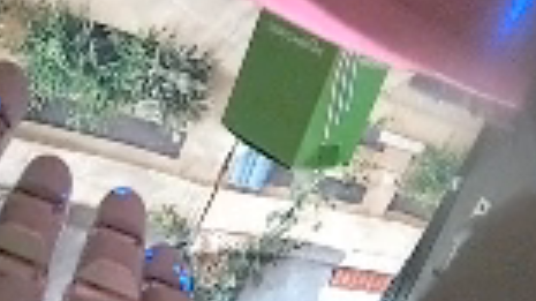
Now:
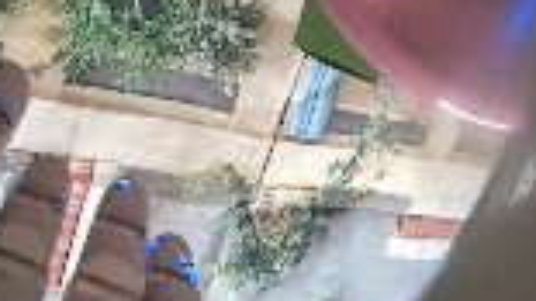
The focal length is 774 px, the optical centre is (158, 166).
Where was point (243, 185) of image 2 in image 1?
[183, 227]
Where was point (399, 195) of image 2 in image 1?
[333, 247]
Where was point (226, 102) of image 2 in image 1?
[172, 148]
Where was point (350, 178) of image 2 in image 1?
[288, 228]
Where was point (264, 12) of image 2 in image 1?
[215, 66]
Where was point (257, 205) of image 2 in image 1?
[195, 247]
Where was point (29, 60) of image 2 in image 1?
out of view
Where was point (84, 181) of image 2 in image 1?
hidden
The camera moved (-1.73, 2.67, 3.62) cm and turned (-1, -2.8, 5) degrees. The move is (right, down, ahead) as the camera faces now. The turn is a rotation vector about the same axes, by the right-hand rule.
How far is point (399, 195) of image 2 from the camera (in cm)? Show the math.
Same point in image 1: (333, 247)
Lens distortion: small, but non-square pixels can throw off triangulation
Depth ≈ 109.3 cm
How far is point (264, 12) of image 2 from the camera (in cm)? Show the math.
Same point in image 1: (215, 66)
Lens distortion: small, but non-square pixels can throw off triangulation
Depth ≈ 83.0 cm
